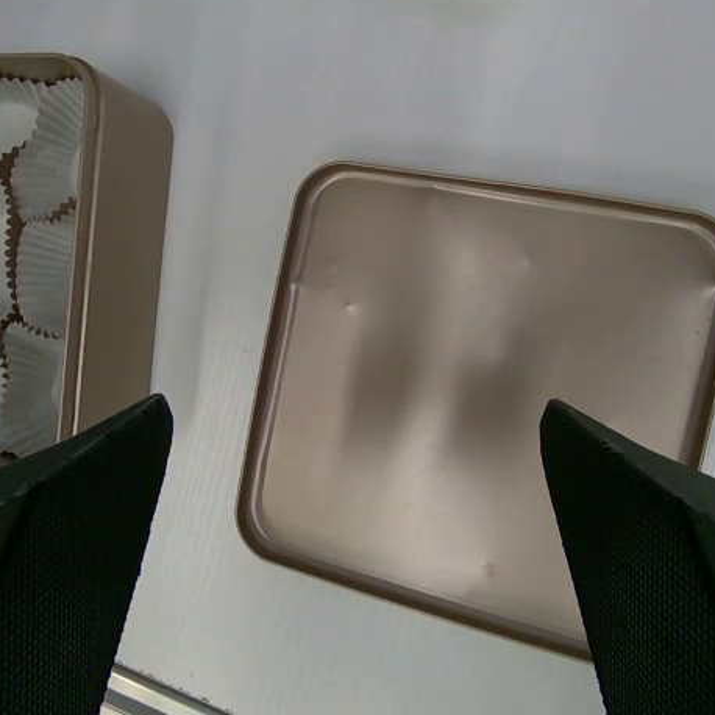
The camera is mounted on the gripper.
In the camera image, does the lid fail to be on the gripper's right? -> no
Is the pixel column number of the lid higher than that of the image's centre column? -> yes
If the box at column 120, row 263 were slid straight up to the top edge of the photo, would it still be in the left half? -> yes
